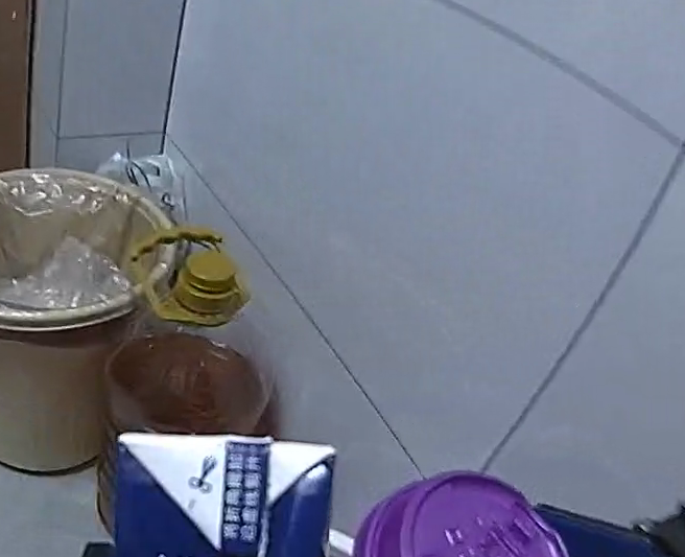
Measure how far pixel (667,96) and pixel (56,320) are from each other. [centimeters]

around 48 cm

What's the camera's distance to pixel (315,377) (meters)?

around 0.56 m

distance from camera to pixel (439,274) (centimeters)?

around 43 cm

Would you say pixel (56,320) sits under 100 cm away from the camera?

yes

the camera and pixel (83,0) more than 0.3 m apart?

yes

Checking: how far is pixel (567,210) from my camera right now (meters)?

around 0.34 m

